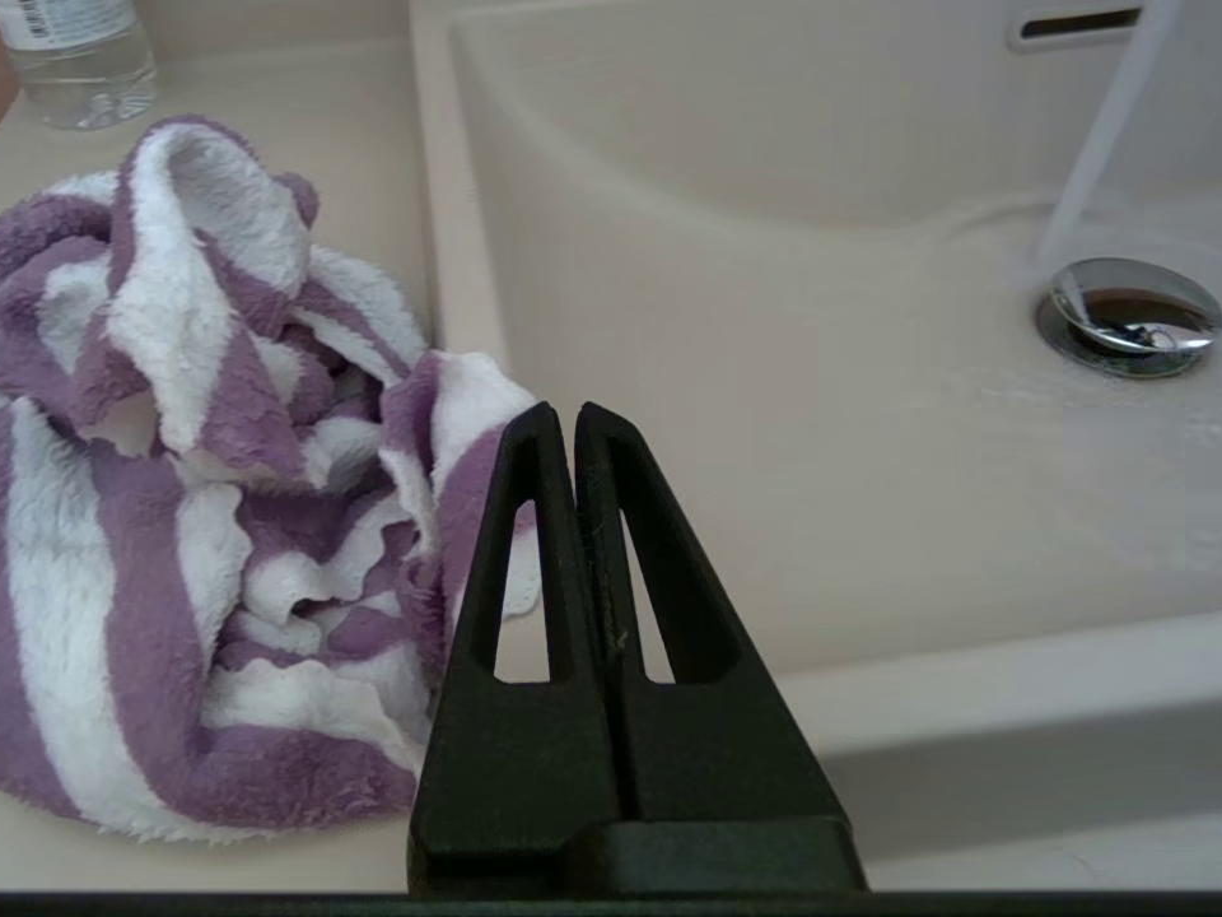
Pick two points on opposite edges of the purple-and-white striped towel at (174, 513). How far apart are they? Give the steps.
Real size ≈ 14.5 cm
Opposite edges: (81, 820), (279, 174)
Size in the image = √((279 - 81)² + (820 - 174)²) = 676 px
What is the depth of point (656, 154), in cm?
39.1
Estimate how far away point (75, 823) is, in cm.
18.4
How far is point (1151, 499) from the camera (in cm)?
28.9
